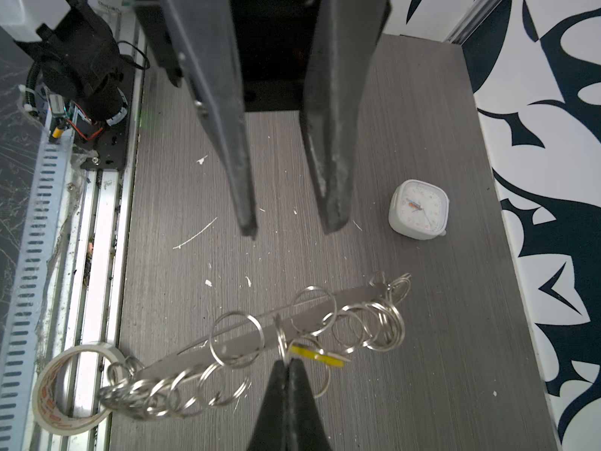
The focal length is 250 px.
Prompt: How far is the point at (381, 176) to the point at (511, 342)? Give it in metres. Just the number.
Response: 0.376

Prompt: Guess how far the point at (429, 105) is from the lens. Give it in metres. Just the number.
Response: 0.583

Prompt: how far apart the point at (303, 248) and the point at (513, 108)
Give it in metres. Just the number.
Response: 0.552

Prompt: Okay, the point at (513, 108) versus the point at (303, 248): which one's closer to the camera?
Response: point at (303, 248)

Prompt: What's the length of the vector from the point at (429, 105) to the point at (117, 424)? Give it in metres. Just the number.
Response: 0.768

